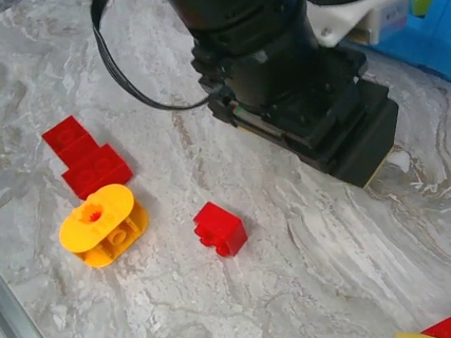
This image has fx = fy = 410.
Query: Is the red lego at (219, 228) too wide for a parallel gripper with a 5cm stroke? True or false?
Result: false
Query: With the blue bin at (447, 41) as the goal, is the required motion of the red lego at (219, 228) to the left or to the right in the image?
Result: right
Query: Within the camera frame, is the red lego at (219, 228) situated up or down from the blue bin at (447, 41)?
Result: down
